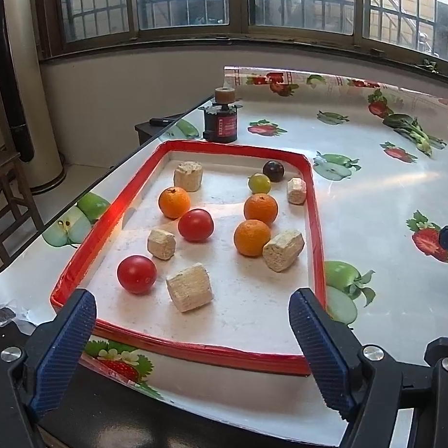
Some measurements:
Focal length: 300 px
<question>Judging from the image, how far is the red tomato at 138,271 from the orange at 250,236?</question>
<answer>about 10 cm</answer>
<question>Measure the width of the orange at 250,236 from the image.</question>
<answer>about 3 cm</answer>
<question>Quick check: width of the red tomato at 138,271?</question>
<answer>about 3 cm</answer>
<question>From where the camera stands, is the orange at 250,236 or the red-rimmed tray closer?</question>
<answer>the red-rimmed tray</answer>
